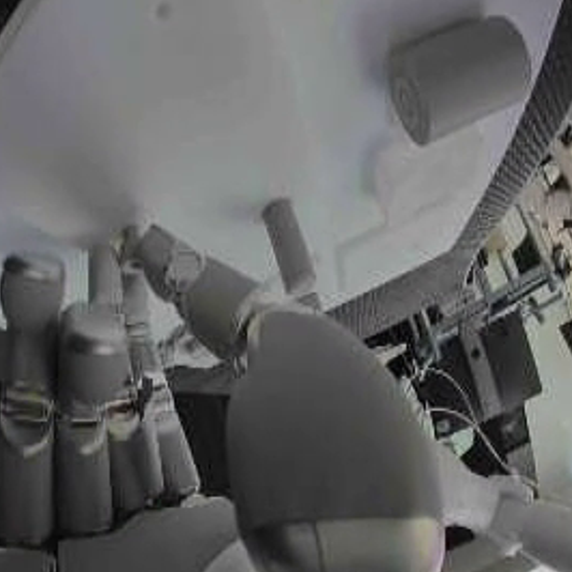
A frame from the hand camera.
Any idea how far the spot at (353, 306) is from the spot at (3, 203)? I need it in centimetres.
Close to 40.6 cm.
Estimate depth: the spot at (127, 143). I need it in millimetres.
About 93 mm from the camera.
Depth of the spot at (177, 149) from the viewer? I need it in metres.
The depth is 0.107 m.
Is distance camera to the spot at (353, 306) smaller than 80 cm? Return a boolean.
True
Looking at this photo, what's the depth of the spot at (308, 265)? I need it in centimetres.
About 13.3 cm.
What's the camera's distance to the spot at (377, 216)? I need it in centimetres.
That's 21.4 cm.
